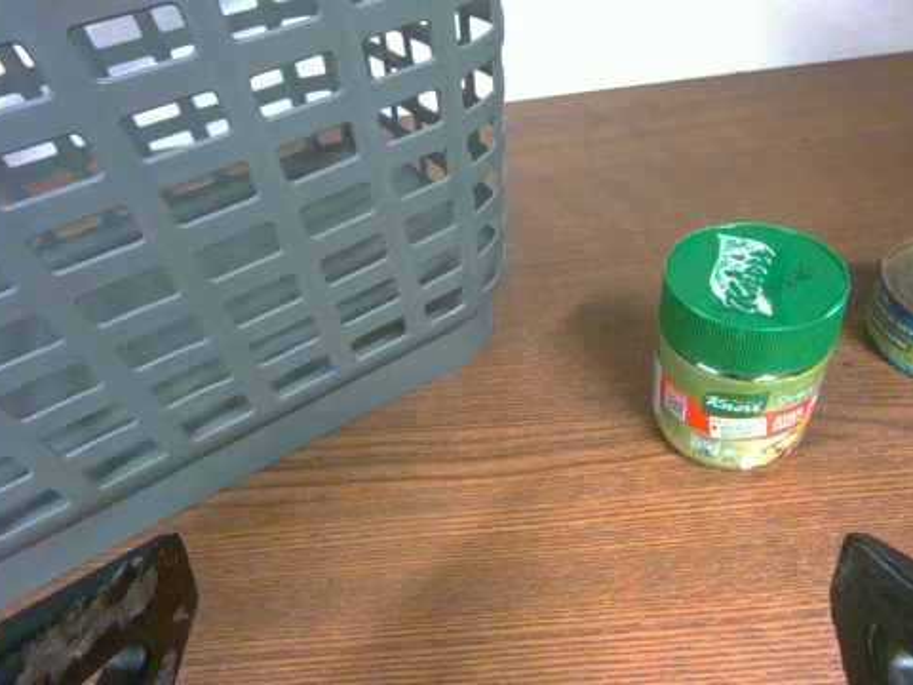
<question>You're looking through the wrist camera. How would you move to aim straight at the basket at column 208, row 164, in m?</question>
<answer>left: 0.096 / up: 0.042</answer>
<question>Is the jar at column 754, row 301 located on the left relative to the gripper in this image?</question>
<answer>No</answer>
<question>How far forward is the basket at column 208, row 164, measured from the fingertips along where the gripper points, in m? Leave out the unit.</question>
<answer>0.121</answer>
